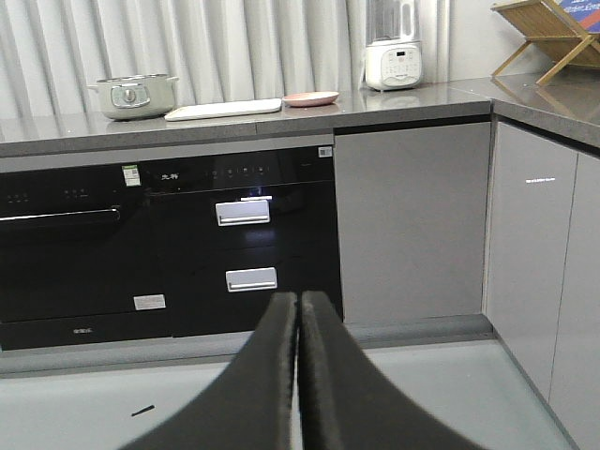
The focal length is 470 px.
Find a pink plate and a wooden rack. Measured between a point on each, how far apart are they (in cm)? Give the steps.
Pink plate: pixel (307, 98), depth ≈ 155.1 cm
Wooden rack: pixel (547, 27), depth ≈ 156.8 cm
Gap across the image ≈ 83.7 cm
Depth gap = 156.8 - 155.1 = 1.7 cm
Distance = √(gap across the image² + depth gap²) = √(83.7² + 1.7²) = 83.7 cm
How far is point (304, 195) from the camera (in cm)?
144.8
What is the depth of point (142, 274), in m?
1.533
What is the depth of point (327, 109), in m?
1.472
